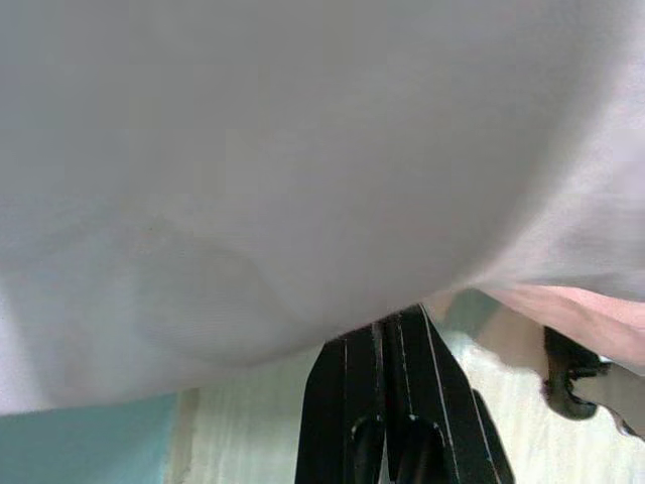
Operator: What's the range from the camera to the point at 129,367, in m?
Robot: 0.09 meters
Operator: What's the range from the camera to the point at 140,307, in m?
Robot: 0.09 meters
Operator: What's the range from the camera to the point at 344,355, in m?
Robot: 0.08 meters
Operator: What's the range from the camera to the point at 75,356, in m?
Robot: 0.09 meters
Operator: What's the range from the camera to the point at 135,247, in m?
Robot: 0.10 meters
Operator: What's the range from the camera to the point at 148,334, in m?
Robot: 0.09 meters
